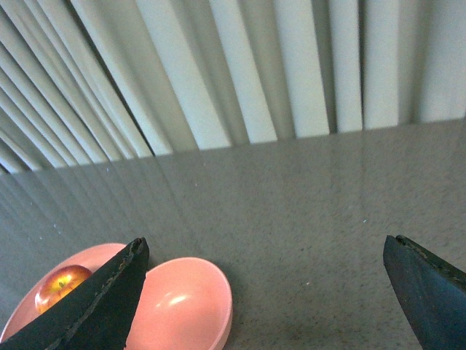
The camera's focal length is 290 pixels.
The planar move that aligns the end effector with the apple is 226 millimeters left and 230 millimeters down.
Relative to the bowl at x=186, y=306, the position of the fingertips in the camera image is higher.
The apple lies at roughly 366 millimeters from the camera.
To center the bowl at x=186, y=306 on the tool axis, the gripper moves 67 millimeters left and 246 millimeters down.
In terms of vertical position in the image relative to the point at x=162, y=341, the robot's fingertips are further up.
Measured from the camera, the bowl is 357 millimeters away.
